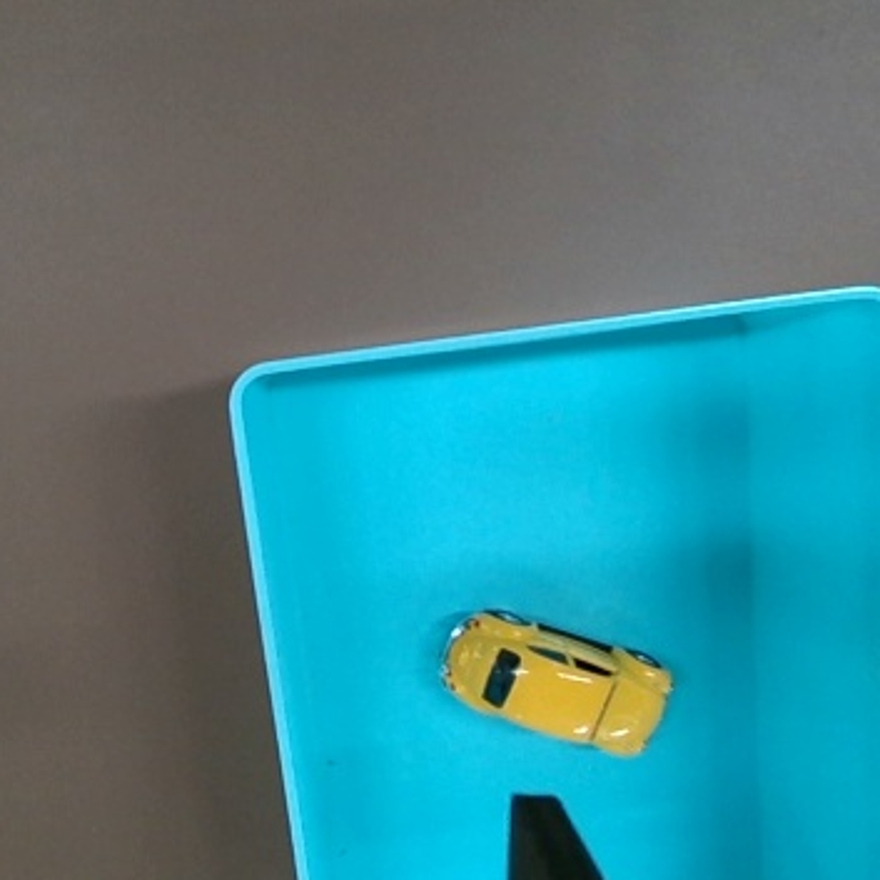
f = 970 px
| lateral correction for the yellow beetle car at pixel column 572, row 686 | right |
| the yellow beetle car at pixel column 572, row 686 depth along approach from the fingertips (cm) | 25.4 |
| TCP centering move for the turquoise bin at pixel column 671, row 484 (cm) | right by 18.7; up by 1.7 |
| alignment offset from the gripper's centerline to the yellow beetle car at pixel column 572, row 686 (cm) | right by 13.4; down by 6.8 |
